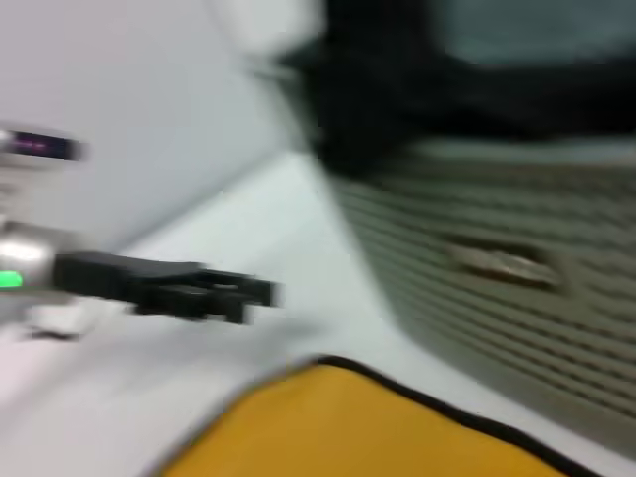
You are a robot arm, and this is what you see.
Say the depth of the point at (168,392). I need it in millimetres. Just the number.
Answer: 500
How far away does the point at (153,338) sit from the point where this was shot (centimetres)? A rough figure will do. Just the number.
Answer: 59
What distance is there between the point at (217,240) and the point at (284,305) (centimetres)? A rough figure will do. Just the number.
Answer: 19
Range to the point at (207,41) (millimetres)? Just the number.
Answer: 846
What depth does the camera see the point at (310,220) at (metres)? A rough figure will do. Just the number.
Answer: 0.66
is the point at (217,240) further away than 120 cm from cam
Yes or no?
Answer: No.
